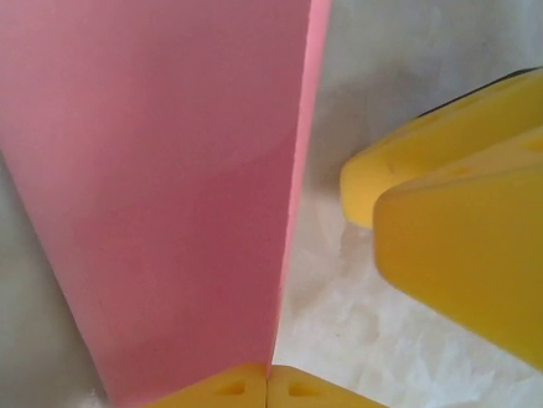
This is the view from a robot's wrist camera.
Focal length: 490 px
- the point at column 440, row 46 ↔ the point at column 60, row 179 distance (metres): 0.132
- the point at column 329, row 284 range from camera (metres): 0.143
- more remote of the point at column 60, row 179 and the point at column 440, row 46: point at column 440, row 46
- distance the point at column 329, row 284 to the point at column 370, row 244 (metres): 0.020
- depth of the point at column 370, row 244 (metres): 0.153
